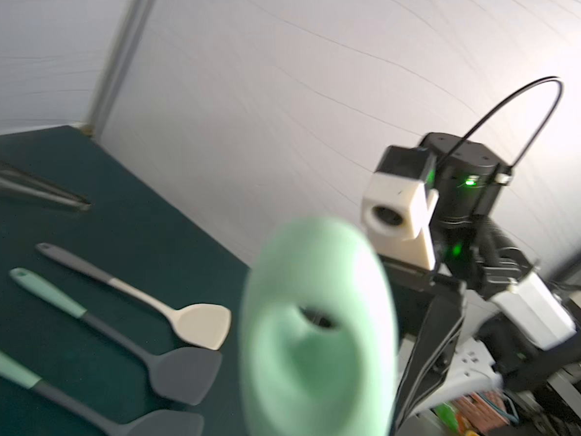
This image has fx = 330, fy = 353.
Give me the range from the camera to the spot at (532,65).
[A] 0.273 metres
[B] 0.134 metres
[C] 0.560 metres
[C] 0.560 metres
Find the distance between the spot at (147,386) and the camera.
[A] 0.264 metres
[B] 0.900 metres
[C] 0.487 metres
[C] 0.487 metres
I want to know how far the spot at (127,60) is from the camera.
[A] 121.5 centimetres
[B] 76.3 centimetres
[B] 76.3 centimetres
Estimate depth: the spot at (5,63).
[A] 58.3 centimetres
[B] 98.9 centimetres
[A] 58.3 centimetres
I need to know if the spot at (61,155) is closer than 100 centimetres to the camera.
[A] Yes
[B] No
[A] Yes
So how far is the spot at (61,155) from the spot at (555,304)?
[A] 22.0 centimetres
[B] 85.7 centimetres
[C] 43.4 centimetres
[B] 85.7 centimetres
